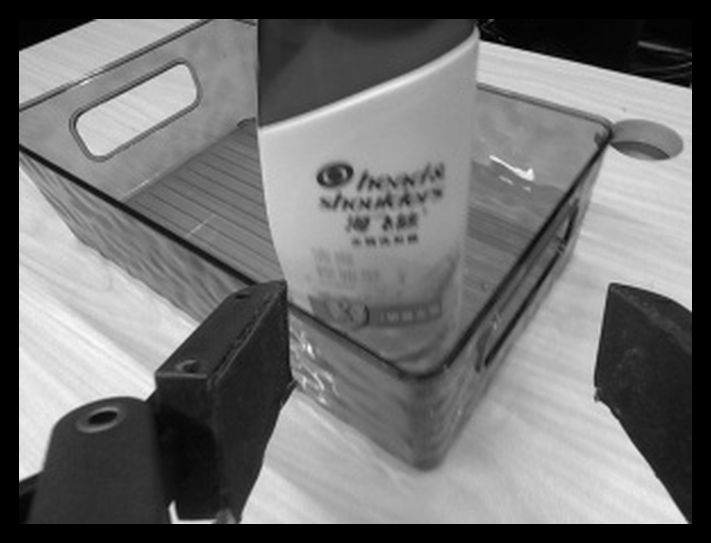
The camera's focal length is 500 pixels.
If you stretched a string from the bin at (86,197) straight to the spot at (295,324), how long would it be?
13.0 cm.
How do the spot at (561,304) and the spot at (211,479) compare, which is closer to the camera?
The spot at (211,479).
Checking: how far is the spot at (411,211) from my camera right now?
13.1 cm.
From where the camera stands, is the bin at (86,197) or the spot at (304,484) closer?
The spot at (304,484).
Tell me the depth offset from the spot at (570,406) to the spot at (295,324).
-4.2 cm.
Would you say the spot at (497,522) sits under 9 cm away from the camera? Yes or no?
No.
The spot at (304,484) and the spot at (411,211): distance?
12.7 cm.
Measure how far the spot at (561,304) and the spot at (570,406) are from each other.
5.6 cm.
